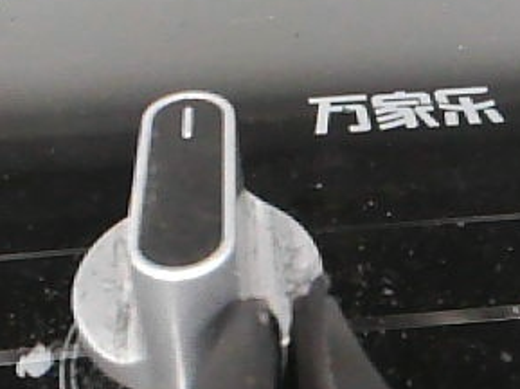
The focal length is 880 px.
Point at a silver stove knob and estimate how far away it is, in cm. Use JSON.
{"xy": [198, 245], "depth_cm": 12.8}
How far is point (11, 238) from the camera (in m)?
0.19
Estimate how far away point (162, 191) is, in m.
0.14
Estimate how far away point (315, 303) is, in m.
0.10
